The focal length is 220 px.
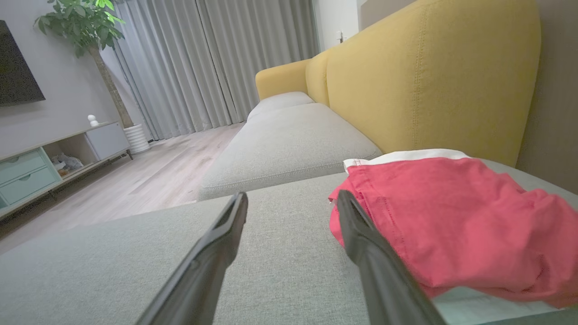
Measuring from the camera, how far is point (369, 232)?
0.275 ft

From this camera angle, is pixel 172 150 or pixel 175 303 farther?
pixel 172 150

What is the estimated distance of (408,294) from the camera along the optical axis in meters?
0.063

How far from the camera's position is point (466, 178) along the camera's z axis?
0.736 ft

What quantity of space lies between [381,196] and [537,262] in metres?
0.112

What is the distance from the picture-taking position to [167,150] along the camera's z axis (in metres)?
2.784

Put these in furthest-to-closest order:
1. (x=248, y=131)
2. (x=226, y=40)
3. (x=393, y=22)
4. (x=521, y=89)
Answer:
(x=226, y=40), (x=248, y=131), (x=393, y=22), (x=521, y=89)

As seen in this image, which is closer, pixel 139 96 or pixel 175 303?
pixel 175 303

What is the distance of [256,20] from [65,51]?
7.634 feet

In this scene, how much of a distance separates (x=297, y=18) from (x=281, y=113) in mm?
2604

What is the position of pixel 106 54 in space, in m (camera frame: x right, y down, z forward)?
(-2.565, -1.771, 3.008)

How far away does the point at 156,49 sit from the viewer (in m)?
3.168

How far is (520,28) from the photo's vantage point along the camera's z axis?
0.423 metres

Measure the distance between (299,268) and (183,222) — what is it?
238 millimetres

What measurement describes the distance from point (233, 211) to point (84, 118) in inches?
135.60

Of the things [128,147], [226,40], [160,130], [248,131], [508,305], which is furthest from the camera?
[160,130]

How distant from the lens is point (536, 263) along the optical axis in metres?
0.144

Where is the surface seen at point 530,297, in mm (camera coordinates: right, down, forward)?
(162, 79, 140)

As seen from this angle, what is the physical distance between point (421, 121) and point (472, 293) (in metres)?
0.443

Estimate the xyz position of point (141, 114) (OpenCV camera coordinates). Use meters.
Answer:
(-2.367, -1.053, 3.520)

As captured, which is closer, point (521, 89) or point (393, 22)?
point (521, 89)

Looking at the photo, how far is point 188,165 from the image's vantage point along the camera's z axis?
2005 mm

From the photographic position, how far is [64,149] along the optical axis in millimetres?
2206
